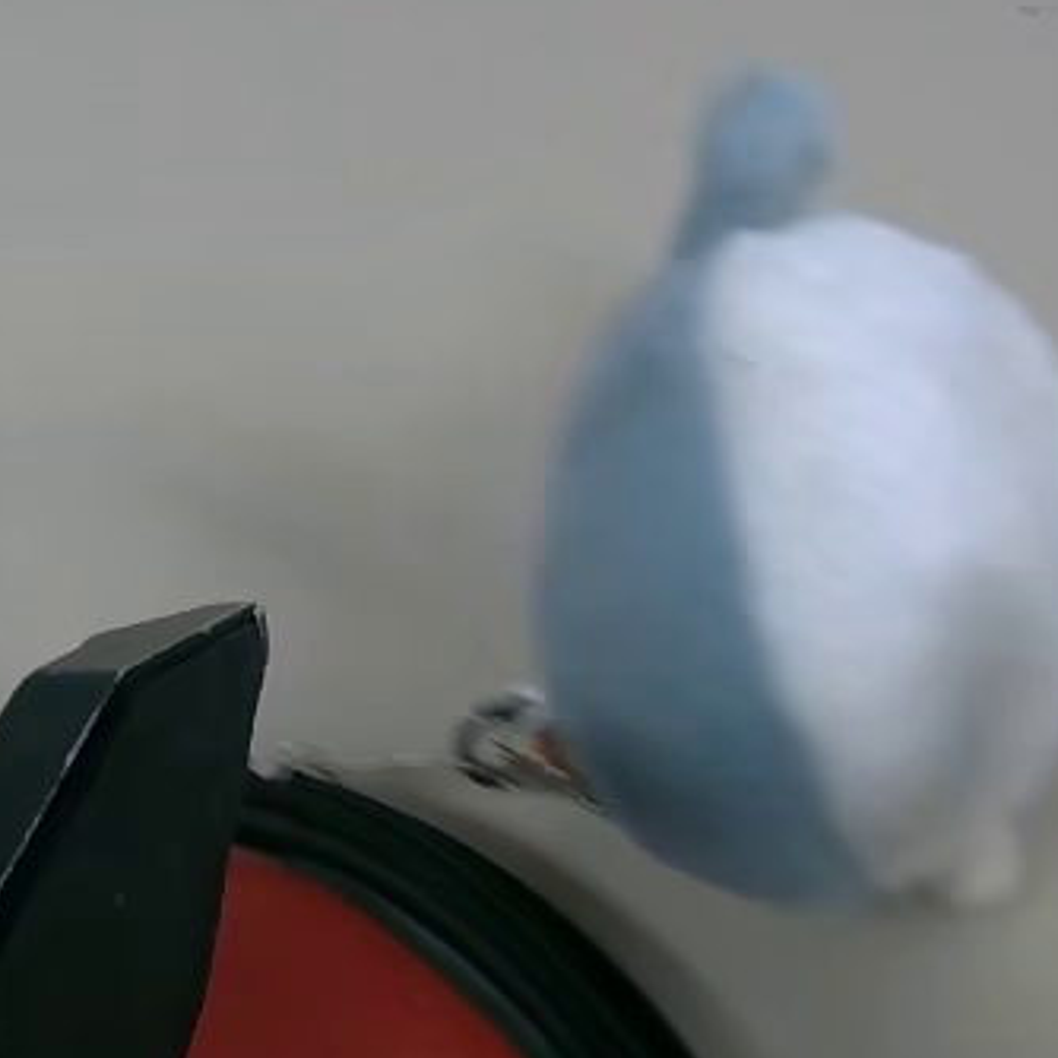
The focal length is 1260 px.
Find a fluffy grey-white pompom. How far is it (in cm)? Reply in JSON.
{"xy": [831, 559], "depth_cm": 11.6}
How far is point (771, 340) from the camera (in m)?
0.122
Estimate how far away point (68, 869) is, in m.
0.066
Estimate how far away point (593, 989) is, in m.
0.148
